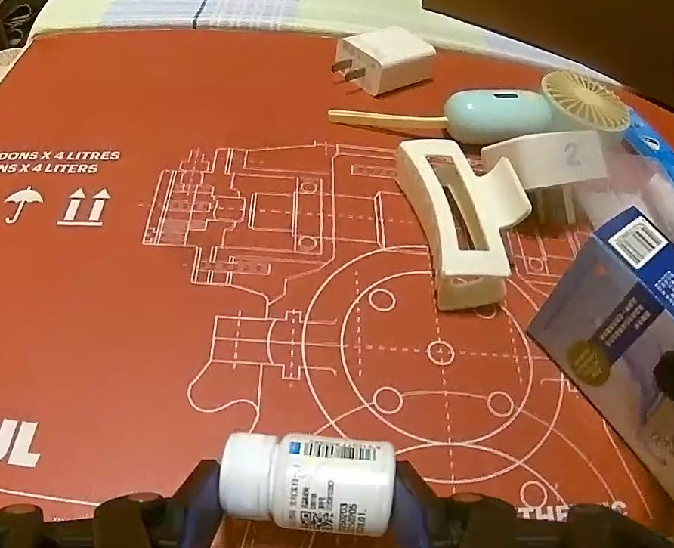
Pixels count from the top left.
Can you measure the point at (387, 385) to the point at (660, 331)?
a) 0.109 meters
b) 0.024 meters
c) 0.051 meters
a
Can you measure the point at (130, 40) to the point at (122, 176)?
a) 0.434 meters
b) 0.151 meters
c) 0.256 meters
b
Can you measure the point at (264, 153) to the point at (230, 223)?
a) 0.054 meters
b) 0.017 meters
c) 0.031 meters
a
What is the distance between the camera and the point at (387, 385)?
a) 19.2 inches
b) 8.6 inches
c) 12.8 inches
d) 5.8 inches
b
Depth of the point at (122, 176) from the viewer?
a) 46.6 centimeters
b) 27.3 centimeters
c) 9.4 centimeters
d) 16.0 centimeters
b
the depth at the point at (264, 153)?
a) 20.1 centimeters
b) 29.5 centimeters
b
